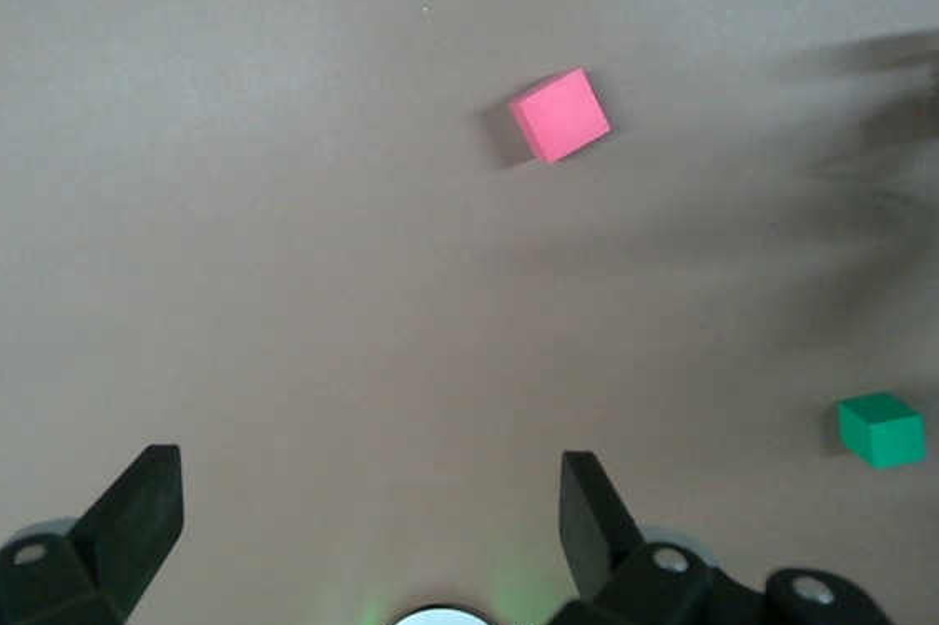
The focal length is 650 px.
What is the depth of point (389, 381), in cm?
66.2
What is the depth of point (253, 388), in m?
0.67
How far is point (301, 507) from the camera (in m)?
0.69
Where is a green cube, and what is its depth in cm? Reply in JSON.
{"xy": [881, 428], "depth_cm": 61.5}
